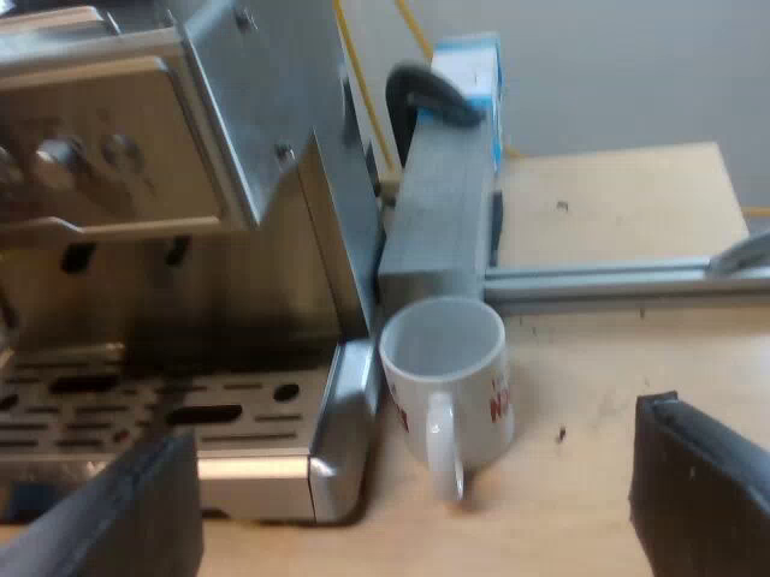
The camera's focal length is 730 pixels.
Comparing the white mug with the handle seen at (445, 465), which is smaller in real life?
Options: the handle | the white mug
the handle
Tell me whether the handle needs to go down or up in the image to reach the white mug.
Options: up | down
up
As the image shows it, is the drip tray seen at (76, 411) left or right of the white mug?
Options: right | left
left
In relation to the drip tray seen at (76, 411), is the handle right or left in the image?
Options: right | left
right
